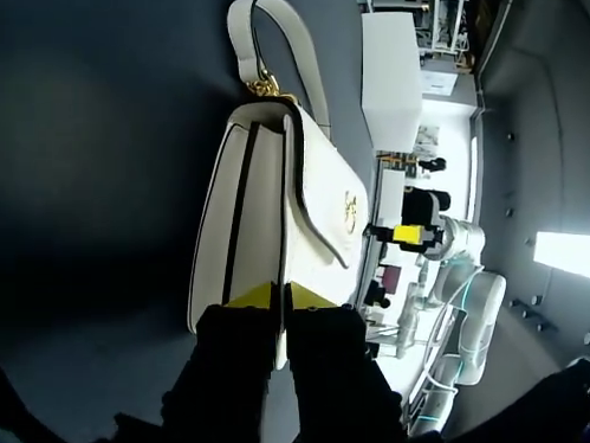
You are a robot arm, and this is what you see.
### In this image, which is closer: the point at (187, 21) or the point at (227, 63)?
the point at (187, 21)

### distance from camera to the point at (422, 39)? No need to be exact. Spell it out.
two hundred ninety-three centimetres

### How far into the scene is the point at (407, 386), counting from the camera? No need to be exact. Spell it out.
four hundred twenty-four centimetres

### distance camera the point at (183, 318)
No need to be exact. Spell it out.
twelve centimetres

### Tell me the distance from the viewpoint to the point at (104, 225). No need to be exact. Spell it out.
eight centimetres

